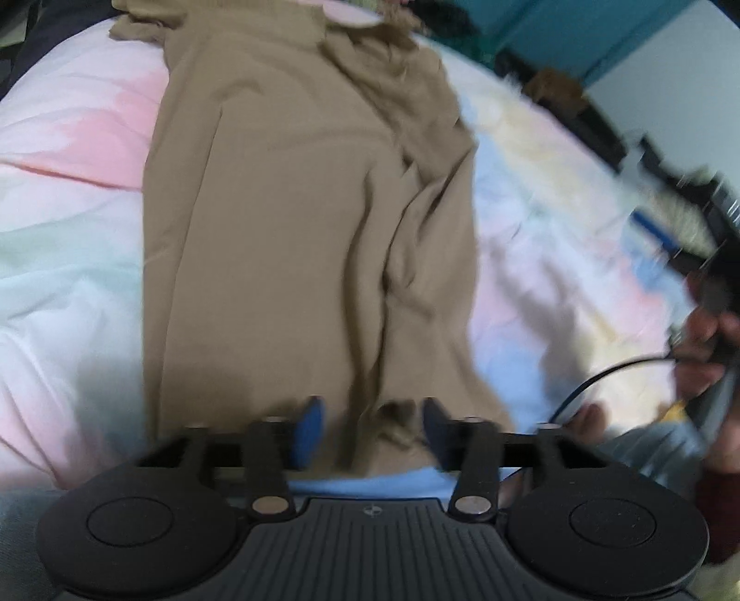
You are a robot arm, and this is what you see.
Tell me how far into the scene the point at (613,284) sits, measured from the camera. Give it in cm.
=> 51.8 cm
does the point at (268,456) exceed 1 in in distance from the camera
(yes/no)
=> Yes
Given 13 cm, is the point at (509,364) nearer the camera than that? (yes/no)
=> No
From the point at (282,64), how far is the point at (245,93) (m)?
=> 0.065 m
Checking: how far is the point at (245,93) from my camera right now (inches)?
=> 9.0 in
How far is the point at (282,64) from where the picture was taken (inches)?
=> 10.0 in
